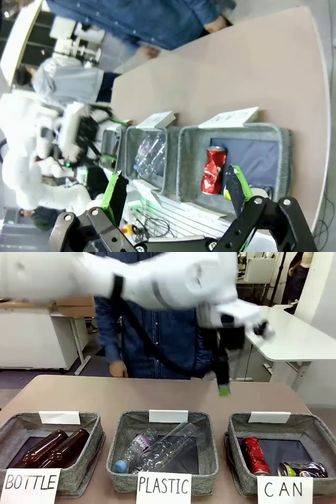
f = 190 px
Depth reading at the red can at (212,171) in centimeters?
49.7
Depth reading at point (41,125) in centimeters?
36.3
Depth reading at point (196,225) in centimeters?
73.4
